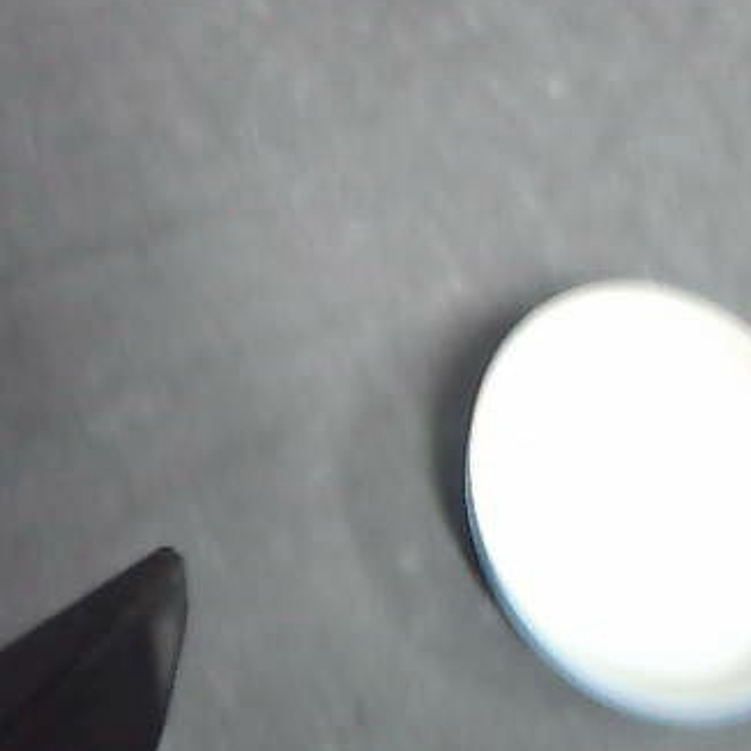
depth reading for the white plate at (657, 494) (cm) = 52.2
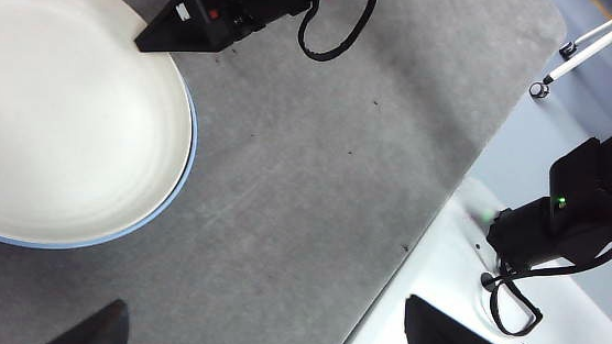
depth reading for the white plate at (41, 92) (cm) = 33.7
